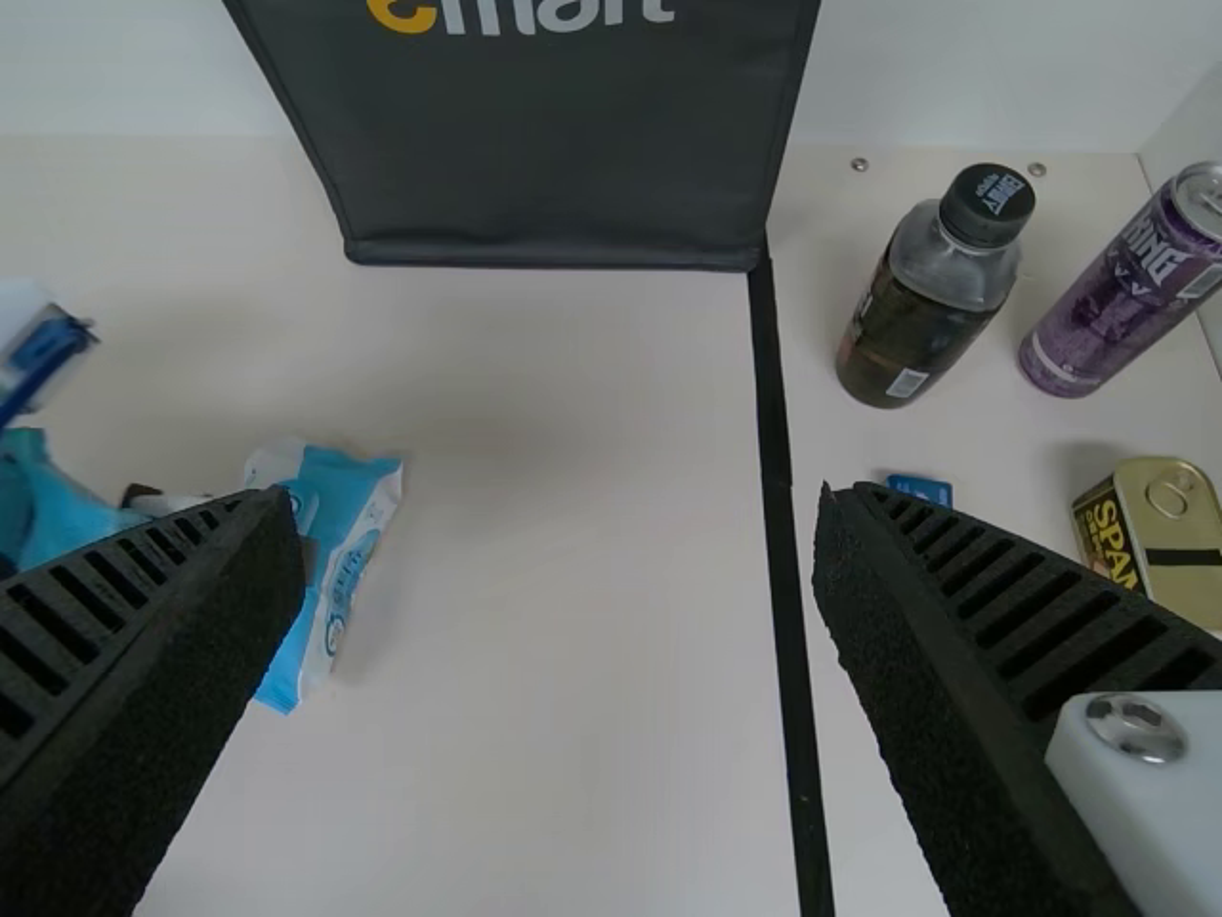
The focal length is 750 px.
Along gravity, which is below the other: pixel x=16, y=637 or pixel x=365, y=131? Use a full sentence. The one that's lower is pixel x=365, y=131.
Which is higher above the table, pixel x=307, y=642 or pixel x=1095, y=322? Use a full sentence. Of pixel x=307, y=642 and pixel x=1095, y=322, pixel x=1095, y=322 is higher.
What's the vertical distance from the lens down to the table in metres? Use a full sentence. The camera is 0.435 m above the table.
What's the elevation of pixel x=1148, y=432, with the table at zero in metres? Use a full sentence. Relative to the table, the height of pixel x=1148, y=432 is 0.000 m.
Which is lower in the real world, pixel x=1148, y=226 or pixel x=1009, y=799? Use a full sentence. Of pixel x=1148, y=226 and pixel x=1009, y=799, pixel x=1148, y=226 is lower.
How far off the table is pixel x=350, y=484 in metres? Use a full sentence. Measured up from the table, pixel x=350, y=484 is at 0.045 m.
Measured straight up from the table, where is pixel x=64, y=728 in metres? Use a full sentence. Measured up from the table, pixel x=64, y=728 is at 0.364 m.
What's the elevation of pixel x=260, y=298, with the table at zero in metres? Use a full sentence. Measured up from the table, pixel x=260, y=298 is at 0.000 m.
